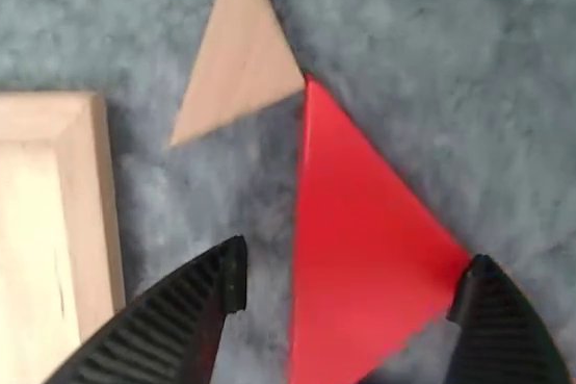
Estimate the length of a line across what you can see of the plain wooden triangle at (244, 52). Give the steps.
Actual span ≈ 2.4 cm
Endpoints: (203, 39), (301, 71)
Apparent span = sqrt((301 - 203)^2 + (71 - 39)^2) = 103 px
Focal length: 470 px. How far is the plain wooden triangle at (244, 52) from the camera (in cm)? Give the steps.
Depth = focal length * actual span / apparent span = 470 * 2.4 / 103 = 11.0 cm
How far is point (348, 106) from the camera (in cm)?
11.6
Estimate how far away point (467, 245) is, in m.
0.125
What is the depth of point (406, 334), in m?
0.122
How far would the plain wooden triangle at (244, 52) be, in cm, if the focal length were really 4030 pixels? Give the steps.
Depth = focal length * actual span / apparent span = 4030 * 2.4 / 103 = 93.9 cm
